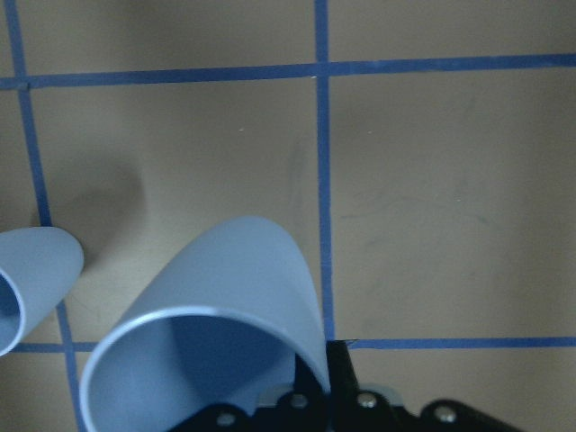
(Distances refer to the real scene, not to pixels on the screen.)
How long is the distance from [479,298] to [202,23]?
0.319 m

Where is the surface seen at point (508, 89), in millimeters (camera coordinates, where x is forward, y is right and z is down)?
(318, 167, -97)

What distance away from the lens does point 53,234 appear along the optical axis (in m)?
0.341

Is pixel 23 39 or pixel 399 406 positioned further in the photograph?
pixel 23 39

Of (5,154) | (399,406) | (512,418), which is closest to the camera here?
(399,406)

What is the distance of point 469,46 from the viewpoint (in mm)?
313

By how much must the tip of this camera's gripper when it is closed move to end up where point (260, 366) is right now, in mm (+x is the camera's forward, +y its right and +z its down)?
(33, -25, 12)

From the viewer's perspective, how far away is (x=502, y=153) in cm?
33.0

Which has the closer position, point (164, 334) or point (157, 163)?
point (164, 334)

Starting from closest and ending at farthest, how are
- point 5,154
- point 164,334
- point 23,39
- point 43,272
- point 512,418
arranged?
point 164,334
point 43,272
point 23,39
point 5,154
point 512,418

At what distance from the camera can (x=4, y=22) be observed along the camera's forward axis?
32.4 centimetres

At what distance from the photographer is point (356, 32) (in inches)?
12.37

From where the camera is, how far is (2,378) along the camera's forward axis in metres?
0.403

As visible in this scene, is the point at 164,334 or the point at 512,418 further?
the point at 512,418

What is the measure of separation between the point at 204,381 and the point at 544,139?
0.305 m

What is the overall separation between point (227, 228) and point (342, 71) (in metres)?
0.177

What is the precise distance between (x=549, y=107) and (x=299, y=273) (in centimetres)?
25.9

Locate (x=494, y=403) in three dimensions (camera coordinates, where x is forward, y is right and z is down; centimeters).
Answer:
(38.4, 18.8, 17.3)

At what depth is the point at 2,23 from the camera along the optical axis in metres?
0.325

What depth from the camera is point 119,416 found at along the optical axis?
14.9 centimetres

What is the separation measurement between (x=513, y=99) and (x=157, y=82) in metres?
0.276

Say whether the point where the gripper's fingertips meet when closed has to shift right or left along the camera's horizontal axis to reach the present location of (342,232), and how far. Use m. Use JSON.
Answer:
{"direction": "right", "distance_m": 0.032}

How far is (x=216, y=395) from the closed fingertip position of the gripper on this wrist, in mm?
54

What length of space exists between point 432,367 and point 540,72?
26.1cm

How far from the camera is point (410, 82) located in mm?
321

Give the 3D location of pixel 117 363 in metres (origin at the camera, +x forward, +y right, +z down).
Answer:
(0.154, -0.064, 0.054)

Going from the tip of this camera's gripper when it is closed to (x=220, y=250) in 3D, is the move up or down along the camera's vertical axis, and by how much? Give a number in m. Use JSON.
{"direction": "up", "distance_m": 0.044}
